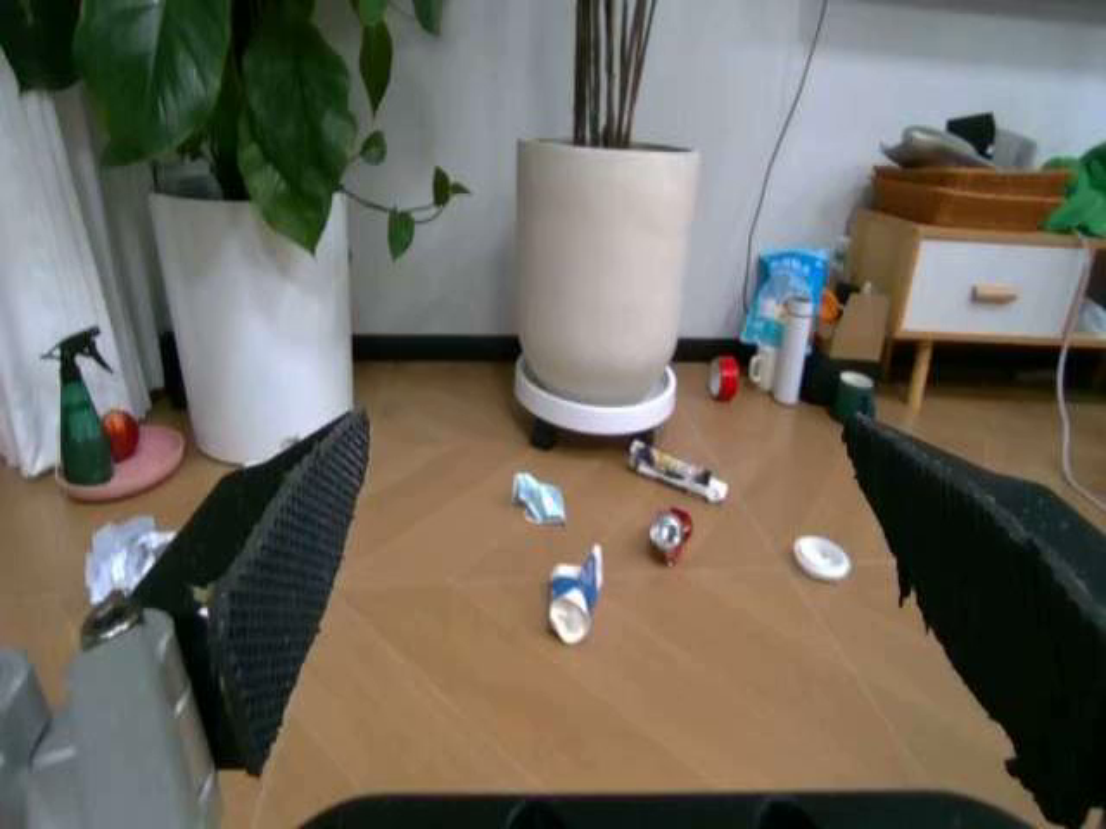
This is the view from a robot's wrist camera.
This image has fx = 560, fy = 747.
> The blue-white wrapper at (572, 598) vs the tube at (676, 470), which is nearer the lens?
the blue-white wrapper
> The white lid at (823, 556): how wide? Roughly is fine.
10 cm
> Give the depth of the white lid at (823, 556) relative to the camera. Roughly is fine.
100 cm
